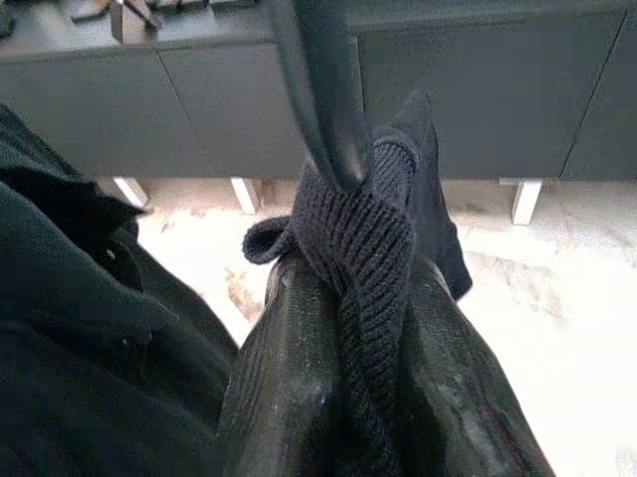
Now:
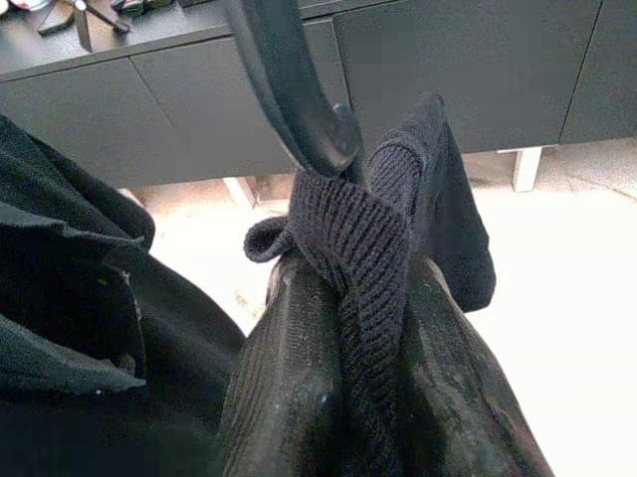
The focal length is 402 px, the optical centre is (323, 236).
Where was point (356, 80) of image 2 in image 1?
[373, 98]
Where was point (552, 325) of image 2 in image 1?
[537, 355]
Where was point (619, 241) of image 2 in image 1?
[608, 281]
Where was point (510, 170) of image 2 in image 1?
[509, 201]
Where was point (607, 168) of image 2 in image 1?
[602, 210]
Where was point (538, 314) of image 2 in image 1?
[525, 343]
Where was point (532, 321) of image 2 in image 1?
[518, 349]
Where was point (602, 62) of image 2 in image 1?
[606, 107]
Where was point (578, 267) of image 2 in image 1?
[567, 302]
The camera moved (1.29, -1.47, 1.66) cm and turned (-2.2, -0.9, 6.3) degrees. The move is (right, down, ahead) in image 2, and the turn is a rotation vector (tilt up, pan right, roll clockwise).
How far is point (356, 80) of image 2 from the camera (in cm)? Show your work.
Match in image 1: (373, 98)
Lens distortion: small
Corrected for the turn = (373, 98) rotated by (2.2, 0.9, -6.3) degrees = (364, 75)
Disparity in x = 364 - 356 = 8 px, too small to triangulate
Estimated depth ≈ 65.3 cm
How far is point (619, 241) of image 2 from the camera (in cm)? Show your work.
Match in image 1: (608, 281)
Lens distortion: small
Corrected for the turn = (608, 281) rotated by (2.2, 0.9, -6.3) degrees = (619, 234)
Disparity in y = 234 - 241 = -7 px, too small to triangulate
Estimated depth ≈ 80.6 cm
